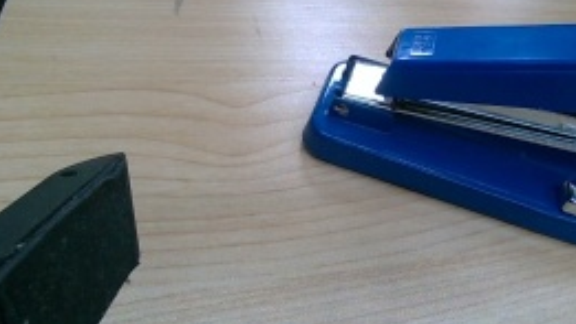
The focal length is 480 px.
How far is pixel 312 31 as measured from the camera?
218 millimetres

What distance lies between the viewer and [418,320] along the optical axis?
126 mm

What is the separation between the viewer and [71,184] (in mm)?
74

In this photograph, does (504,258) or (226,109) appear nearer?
(504,258)

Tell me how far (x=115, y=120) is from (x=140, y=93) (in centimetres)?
1.5

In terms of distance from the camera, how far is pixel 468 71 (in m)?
0.14

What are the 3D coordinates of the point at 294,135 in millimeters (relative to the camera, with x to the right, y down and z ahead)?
(3, -9, 170)

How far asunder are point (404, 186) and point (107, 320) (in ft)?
0.31

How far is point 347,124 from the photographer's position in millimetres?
163

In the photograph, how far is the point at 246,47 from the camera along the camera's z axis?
0.672 ft

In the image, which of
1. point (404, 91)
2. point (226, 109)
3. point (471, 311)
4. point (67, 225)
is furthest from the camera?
point (226, 109)

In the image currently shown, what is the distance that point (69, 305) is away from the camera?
0.230 feet

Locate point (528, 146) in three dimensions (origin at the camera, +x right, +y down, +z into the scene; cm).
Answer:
(8.2, -0.5, 15.8)

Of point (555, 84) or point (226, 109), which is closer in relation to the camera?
point (555, 84)

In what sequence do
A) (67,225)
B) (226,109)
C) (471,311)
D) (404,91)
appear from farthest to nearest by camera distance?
1. (226,109)
2. (404,91)
3. (471,311)
4. (67,225)

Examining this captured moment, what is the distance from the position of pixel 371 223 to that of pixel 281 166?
36mm

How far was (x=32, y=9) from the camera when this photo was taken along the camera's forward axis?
0.686 feet

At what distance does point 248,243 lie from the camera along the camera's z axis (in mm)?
138

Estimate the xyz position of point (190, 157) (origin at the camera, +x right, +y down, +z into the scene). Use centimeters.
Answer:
(-3.1, -0.1, 15.9)

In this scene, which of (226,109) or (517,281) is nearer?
(517,281)

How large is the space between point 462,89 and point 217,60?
10.0 centimetres

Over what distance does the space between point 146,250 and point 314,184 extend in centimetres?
5.5

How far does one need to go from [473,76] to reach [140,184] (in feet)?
0.34
